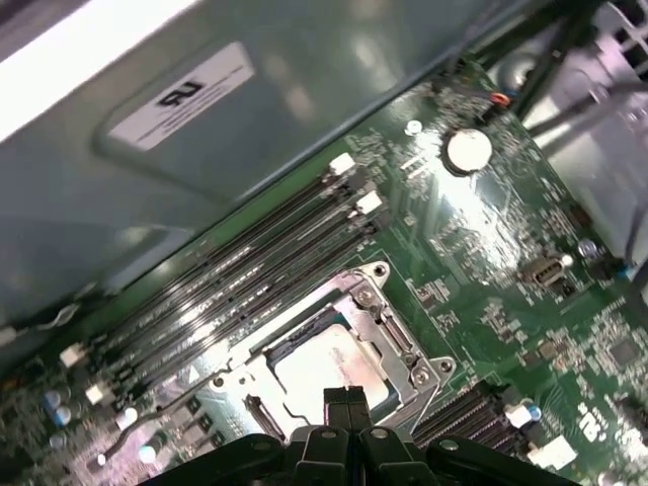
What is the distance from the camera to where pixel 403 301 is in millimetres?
192

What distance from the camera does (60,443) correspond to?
0.633 ft

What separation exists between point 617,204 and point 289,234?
0.17m

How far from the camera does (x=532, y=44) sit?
0.20 meters

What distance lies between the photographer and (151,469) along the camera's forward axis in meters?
0.19

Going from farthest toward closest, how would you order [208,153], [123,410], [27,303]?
[123,410] → [27,303] → [208,153]

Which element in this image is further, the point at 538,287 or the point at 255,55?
the point at 538,287

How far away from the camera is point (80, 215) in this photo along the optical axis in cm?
10.0

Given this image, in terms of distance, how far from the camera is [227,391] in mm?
192

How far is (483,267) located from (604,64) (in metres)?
0.12

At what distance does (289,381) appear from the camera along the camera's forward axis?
18.6 cm

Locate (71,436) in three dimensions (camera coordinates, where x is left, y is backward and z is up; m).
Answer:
(0.123, -0.194, -0.093)

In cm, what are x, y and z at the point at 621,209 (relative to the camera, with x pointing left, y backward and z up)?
(-15.3, -20.3, 1.9)

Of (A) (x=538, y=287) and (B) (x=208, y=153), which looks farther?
(A) (x=538, y=287)

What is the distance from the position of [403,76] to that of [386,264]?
8.4 cm

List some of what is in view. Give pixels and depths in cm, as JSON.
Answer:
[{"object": "cpu", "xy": [329, 367], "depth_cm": 18.4}]

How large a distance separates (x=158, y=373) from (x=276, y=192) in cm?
10.4

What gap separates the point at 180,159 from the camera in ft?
0.35
